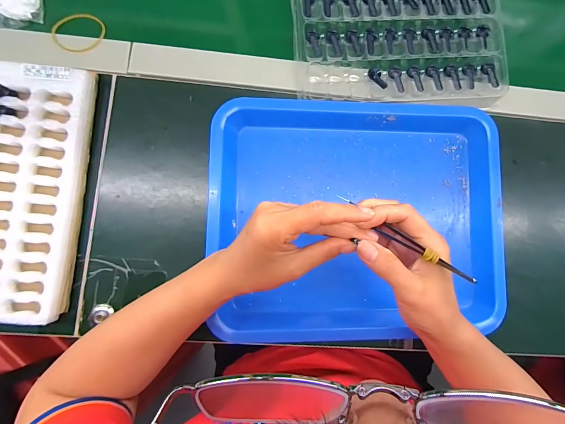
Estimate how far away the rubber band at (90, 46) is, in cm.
36.0
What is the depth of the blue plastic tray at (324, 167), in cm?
35.0
